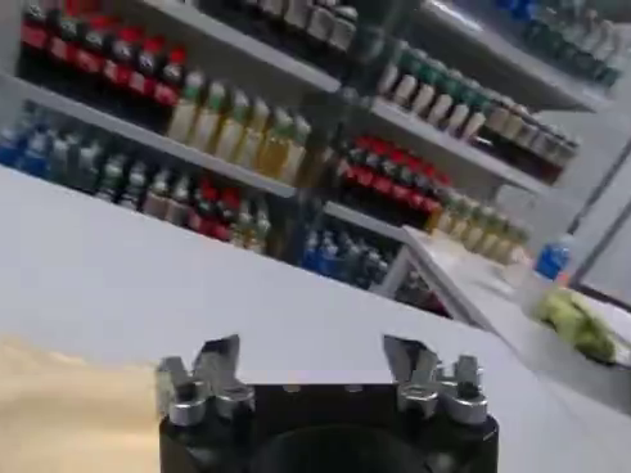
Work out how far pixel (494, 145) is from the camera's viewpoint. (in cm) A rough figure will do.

Looks like 162 centimetres.

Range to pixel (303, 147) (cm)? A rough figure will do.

138 centimetres, roughly.

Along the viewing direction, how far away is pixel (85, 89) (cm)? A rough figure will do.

121 centimetres, roughly.

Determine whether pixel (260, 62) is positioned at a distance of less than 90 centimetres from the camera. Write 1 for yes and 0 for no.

0

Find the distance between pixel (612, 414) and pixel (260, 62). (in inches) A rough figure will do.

Best guess: 54 inches.

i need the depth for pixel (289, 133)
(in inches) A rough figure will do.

54 inches.

